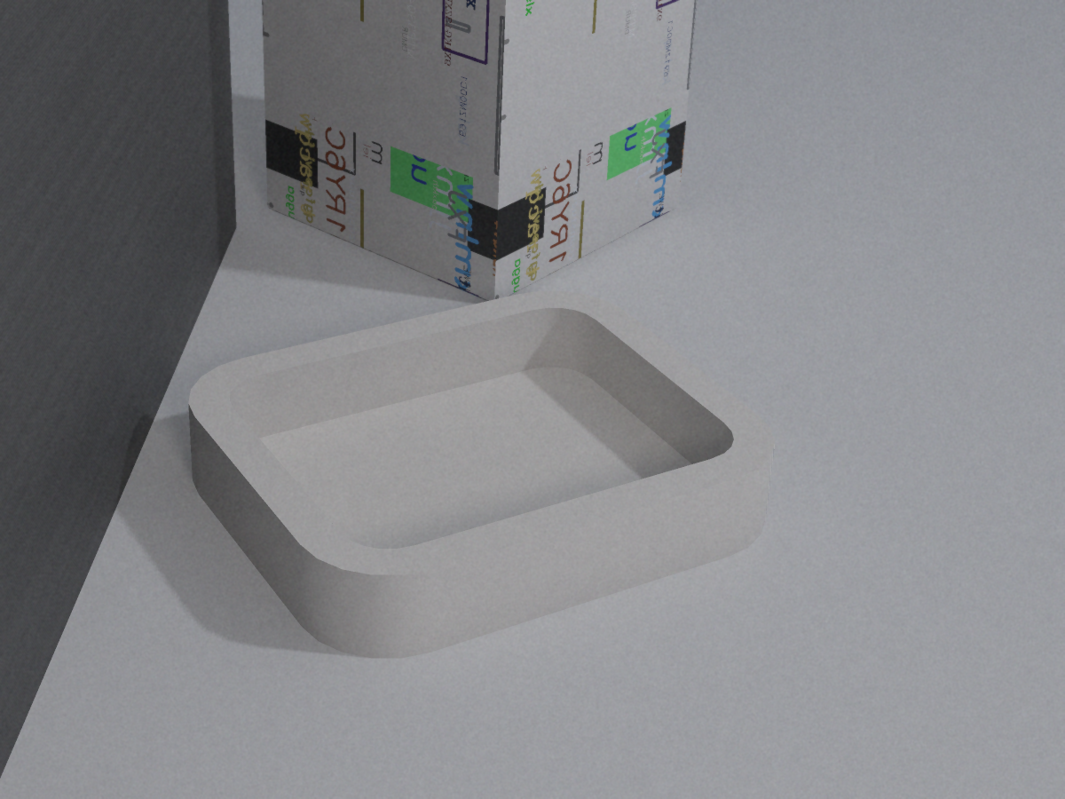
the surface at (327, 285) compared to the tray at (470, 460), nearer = The tray at (470, 460).
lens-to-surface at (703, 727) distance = 31 cm.
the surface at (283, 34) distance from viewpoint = 44 cm.
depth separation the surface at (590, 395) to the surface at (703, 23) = 20 cm.
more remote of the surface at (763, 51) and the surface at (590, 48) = The surface at (763, 51).
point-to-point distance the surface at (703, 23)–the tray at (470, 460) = 26 cm.
